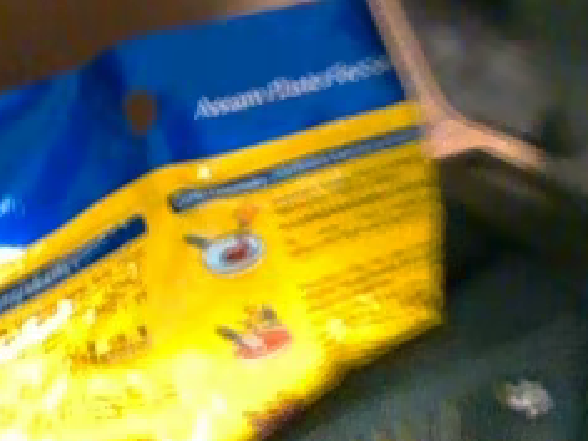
Which is nearer in depth, the surface at (487, 103) or the surface at (163, 305)?
(A) the surface at (163, 305)
(B) the surface at (487, 103)
(A) the surface at (163, 305)
Which is nearer in depth, the surface at (43, 13) or the surface at (148, 168)?
(A) the surface at (43, 13)
(B) the surface at (148, 168)
(B) the surface at (148, 168)
Compute the depth of the surface at (297, 345) in camera coordinates.
(A) 306 mm
(B) 66 mm
(C) 142 mm
(C) 142 mm
Using depth, how far is the surface at (297, 345) from the surface at (222, 427)?
(A) 19 mm
(B) 87 mm
(C) 41 mm
(D) 9 mm
(A) 19 mm
